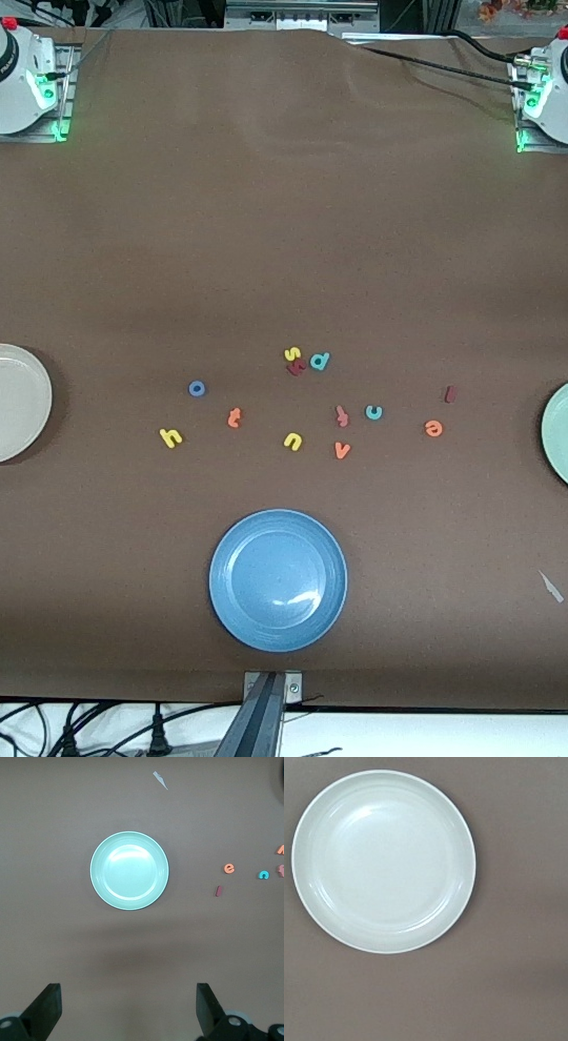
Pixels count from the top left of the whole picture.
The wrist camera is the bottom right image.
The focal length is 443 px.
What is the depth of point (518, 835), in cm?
49.6
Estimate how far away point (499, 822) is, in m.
0.49
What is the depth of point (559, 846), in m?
0.50
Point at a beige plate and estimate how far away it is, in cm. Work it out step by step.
Position in the image: (385, 860)
Endpoints: (291, 862), (476, 862)
Apparent span = 476 - 291 = 185 px
Actual span ≈ 20.0 cm
Distance from the camera = focal length × actual span / apparent span = 443 × 20.0 / 185 = 47.9 cm
